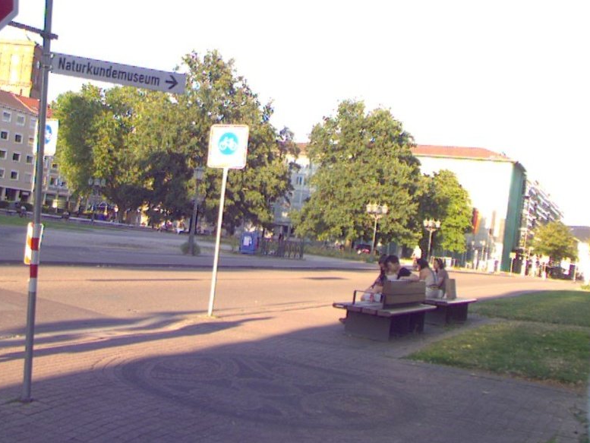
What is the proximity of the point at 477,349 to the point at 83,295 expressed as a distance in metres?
6.56

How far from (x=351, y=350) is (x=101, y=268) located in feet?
36.9

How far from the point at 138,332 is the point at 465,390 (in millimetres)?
4160

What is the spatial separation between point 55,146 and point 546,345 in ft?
29.2

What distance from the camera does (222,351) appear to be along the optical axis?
28.4 ft

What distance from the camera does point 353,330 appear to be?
11338 mm

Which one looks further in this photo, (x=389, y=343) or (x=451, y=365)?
(x=389, y=343)

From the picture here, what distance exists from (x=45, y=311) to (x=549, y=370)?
22.0 feet

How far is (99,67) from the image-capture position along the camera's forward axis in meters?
5.43

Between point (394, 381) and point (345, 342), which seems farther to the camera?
point (345, 342)

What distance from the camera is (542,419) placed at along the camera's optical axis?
711cm

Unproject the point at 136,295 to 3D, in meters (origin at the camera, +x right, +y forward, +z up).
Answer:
(-3.03, 13.97, -1.35)

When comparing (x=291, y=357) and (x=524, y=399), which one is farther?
(x=291, y=357)

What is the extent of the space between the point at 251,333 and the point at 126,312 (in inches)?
93.8

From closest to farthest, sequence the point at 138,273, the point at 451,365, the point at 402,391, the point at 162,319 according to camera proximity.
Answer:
the point at 402,391 → the point at 451,365 → the point at 162,319 → the point at 138,273

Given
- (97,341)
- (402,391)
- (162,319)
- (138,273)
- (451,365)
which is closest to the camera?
(402,391)

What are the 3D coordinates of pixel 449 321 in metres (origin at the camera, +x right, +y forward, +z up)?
(3.03, 15.38, -1.93)

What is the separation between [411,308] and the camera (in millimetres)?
11782

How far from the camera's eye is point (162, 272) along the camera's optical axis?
20.6 m

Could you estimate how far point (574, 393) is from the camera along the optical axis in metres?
8.55

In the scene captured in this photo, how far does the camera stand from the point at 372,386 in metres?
7.78

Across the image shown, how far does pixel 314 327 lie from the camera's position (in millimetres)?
11636

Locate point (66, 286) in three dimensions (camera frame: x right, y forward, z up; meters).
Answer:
(-4.27, 13.58, -1.17)
